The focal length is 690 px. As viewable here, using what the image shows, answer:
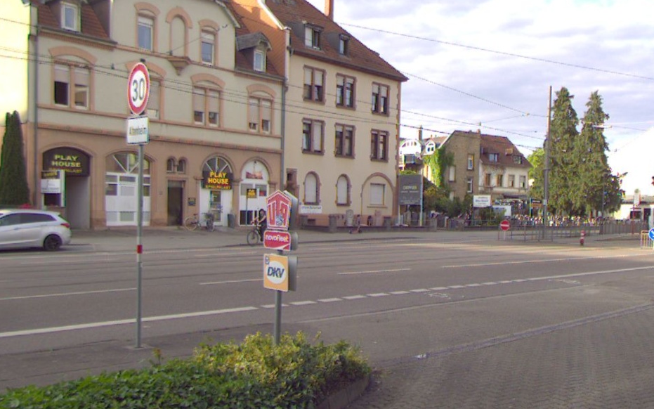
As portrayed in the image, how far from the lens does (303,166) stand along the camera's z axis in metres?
46.8

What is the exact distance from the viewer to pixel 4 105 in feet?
115

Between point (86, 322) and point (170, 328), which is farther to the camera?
point (86, 322)

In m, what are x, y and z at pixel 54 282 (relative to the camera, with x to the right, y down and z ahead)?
(-5.50, 1.52, 14.31)

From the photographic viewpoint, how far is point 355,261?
20.4 m

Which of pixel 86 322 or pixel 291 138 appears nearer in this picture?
pixel 86 322

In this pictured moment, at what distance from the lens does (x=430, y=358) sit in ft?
26.4

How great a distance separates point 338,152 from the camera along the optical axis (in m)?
49.1

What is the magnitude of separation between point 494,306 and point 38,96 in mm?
28178

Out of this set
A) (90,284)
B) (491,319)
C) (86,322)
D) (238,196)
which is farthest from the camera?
(238,196)

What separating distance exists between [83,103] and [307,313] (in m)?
27.7

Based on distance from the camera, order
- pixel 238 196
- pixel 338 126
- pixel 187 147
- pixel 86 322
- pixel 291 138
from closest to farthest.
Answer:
pixel 86 322 < pixel 187 147 < pixel 238 196 < pixel 291 138 < pixel 338 126

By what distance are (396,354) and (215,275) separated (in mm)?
8611

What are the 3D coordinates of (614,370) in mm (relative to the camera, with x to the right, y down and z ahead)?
(3081, 1706, 7164)

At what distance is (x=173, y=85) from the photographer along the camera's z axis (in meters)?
39.4

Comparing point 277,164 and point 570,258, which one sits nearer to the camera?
point 570,258

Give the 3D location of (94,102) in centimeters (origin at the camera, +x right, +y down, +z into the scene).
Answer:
(-1169, -490, 3604)

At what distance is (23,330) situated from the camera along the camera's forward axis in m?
9.77

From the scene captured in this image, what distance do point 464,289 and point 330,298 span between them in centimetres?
354

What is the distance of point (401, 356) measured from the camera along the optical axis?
26.5 ft

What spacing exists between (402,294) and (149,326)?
558 cm

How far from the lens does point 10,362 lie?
24.3ft

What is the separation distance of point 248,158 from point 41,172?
13388mm
